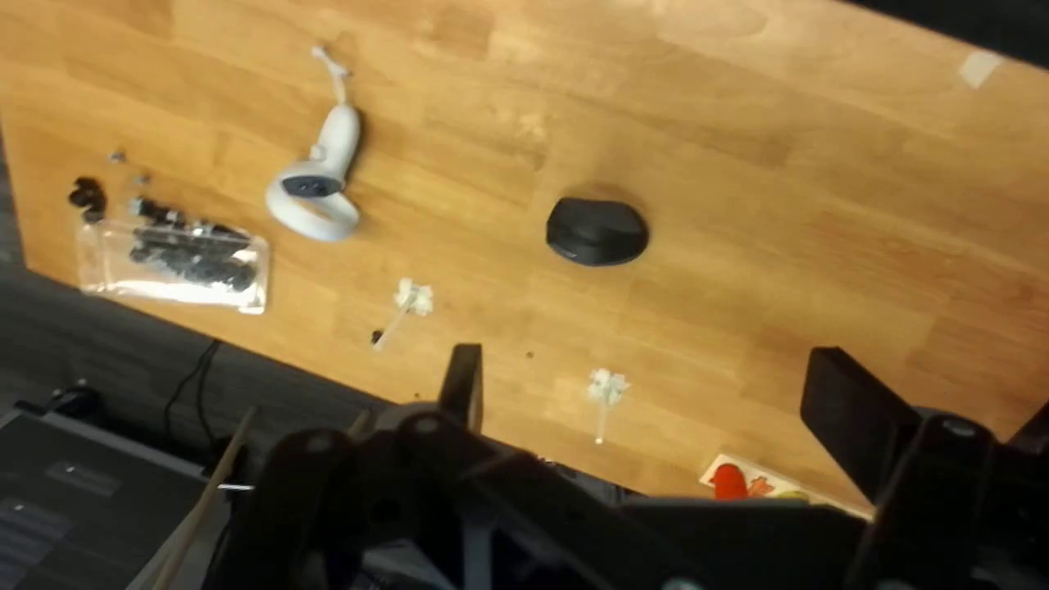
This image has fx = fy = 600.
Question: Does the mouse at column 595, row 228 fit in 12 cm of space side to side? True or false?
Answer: True.

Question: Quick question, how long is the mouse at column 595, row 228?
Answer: About 10.3 cm, I think.

